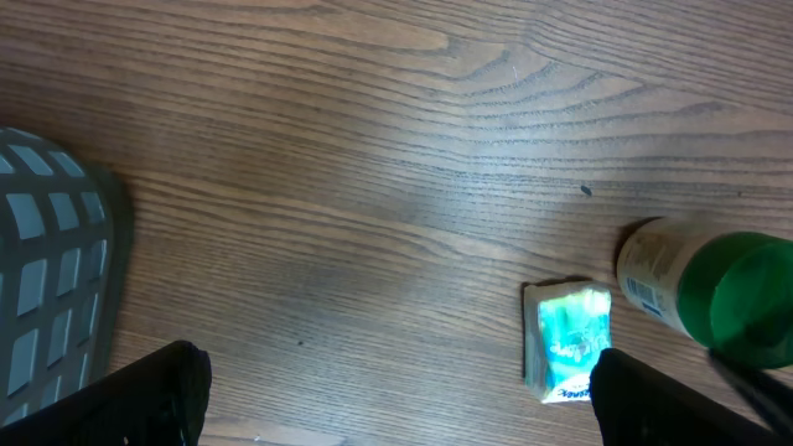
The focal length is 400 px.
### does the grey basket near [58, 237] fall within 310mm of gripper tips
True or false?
True.

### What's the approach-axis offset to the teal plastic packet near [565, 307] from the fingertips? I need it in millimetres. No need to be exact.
131mm.

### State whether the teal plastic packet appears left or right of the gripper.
Right.

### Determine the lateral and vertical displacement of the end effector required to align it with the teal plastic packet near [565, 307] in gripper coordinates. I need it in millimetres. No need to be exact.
104mm right; 84mm down.

